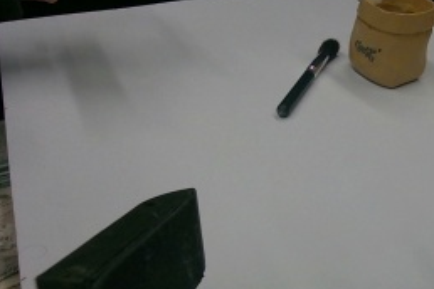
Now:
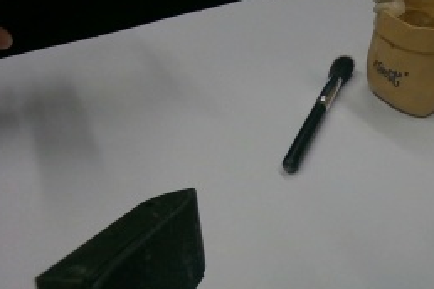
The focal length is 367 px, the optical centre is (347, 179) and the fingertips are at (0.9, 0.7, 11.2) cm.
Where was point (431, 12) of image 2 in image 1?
[403, 7]
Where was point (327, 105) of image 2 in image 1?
[315, 73]
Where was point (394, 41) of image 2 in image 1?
[371, 23]
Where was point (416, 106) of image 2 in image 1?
[387, 78]
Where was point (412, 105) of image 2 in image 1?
[384, 76]
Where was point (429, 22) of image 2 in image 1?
[400, 12]
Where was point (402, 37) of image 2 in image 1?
[378, 20]
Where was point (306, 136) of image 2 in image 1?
[297, 91]
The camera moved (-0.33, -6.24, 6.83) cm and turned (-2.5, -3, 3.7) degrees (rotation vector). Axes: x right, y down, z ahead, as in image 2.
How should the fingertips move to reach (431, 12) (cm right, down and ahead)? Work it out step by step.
In image 1: (403, 7)
Lens distortion: small
Corrected for the turn = (403, 7) rotated by (2.5, 3, -3.7) degrees = (412, -19)
Disparity in y = -19 - 12 = -31 px
Pixels from centre = -19 - 179 = -198 px
Depth = (focal length × move down - pixels from centre × move ahead) / disparity = (367 × (-6.24) - (-198) × 6.83) / (-31) = (-2290.08 - (-1352.34)) / (-31) = -937.74 / (-31) = 30.2 cm
Right of the camera = (x - centre x) × depth / focal length = (431 - 347) × 30.2 / 367 = 6.9 cm
Down from the camera = (y - centre y) × depth / focal length = (12 - 179) × 30.2 / 367 = -13.7 cm
From the fingertips = (right, down, depth) - fingertips = (6.9, -13.7, 30.2) - (0.9, 0.7, 11.2) = (6.0, -14.4, 19.0) cm
Would closing now pinch that exact spot? no
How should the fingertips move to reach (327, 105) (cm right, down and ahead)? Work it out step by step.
In image 1: (315, 73)
Lens distortion: small
Corrected for the turn = (315, 73) rotated by (2.5, 3, -3.7) degrees = (327, 58)
Disparity in y = 58 - 105 = -47 px
Pixels from centre = 58 - 179 = -121 px
Depth = (focal length × move down - pixels from centre × move ahead) / disparity = (367 × (-6.24) - (-121) × 6.83) / (-47) = (-2290.08 - (-826.43)) / (-47) = -1463.65 / (-47) = 31.1 cm
Right of the camera = (x - centre x) × depth / focal length = (327 - 347) × 31.1 / 367 = -1.7 cm
Down from the camera = (y - centre y) × depth / focal length = (105 - 179) × 31.1 / 367 = -6.3 cm
From the fingertips = (right, down, depth) - fingertips = (-1.7, -6.3, 31.1) - (0.9, 0.7, 11.2) = (-2.6, -7.0, 19.9) cm
Would closing now pinch that exact spot? no
